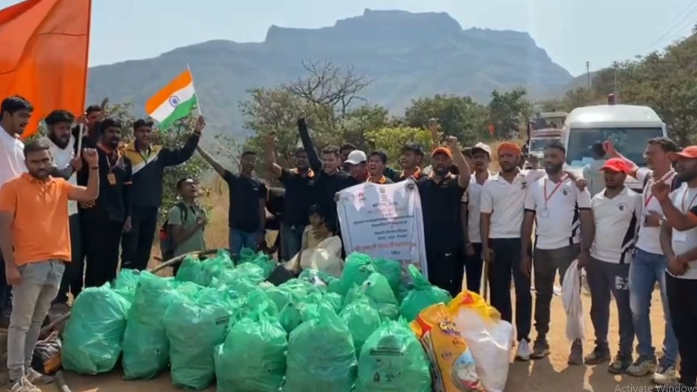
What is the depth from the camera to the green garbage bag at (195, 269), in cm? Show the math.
Opposite edges: (176, 271), (211, 278)
Real span across the view ≈ 32.3 cm
Apparent span = sqrt((211 - 176)^2 + (278 - 271)^2) = 36 px
Focal length ≈ 690 px
Distance = focal length * real span / apparent span = 690 * 32.3 / 36 = 619.1 cm
